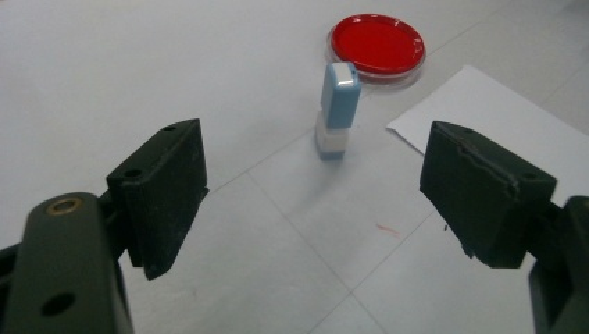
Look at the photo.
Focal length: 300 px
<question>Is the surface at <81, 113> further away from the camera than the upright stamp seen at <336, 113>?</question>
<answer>Yes</answer>
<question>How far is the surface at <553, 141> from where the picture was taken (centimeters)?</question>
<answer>21.1 centimeters</answer>
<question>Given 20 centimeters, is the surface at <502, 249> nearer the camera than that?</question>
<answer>Yes</answer>
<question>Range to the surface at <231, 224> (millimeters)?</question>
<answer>169 millimeters</answer>
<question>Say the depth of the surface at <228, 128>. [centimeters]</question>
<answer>20.6 centimeters</answer>
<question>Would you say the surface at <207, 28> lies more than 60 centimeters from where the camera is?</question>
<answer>No</answer>
